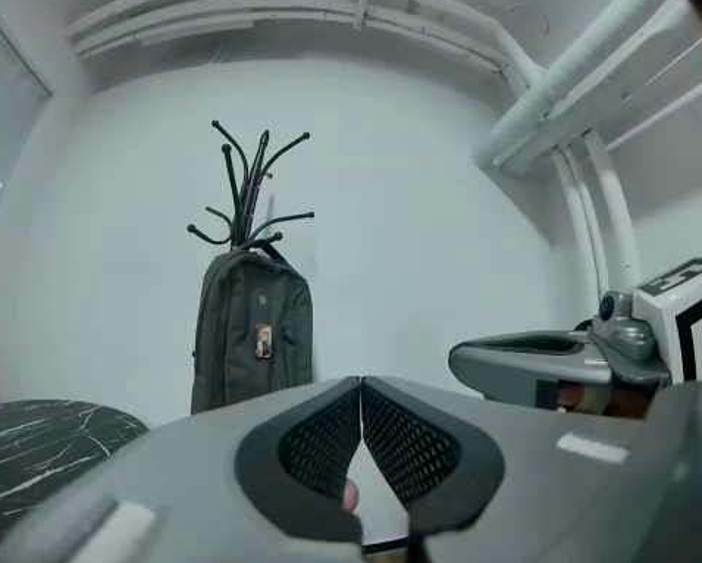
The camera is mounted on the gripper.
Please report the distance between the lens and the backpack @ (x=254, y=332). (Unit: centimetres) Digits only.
45.4
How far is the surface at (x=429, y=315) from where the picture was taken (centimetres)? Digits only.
86.8
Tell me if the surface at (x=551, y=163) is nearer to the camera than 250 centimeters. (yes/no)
Yes
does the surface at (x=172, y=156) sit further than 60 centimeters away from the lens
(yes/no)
Yes
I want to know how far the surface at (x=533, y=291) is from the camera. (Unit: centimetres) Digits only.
98.7
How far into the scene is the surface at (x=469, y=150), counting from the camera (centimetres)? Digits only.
108.9
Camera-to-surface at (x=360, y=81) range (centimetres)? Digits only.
106.5
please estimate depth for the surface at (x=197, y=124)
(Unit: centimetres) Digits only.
85.9
